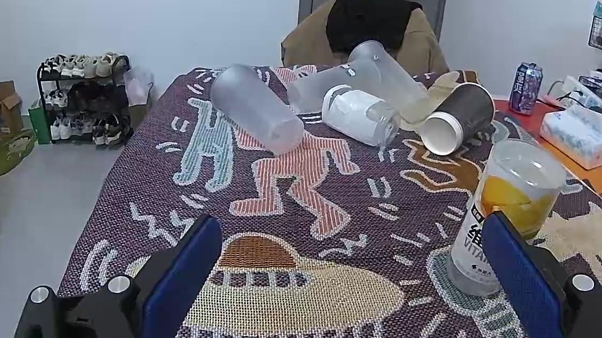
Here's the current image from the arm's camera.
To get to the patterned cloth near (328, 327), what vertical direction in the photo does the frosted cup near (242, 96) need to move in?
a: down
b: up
a
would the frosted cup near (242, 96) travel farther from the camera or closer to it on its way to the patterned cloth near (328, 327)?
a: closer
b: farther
a
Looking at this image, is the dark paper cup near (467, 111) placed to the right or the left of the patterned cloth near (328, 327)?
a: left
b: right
b
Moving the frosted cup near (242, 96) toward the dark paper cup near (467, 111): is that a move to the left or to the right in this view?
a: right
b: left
a
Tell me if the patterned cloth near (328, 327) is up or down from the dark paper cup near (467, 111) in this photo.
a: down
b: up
a
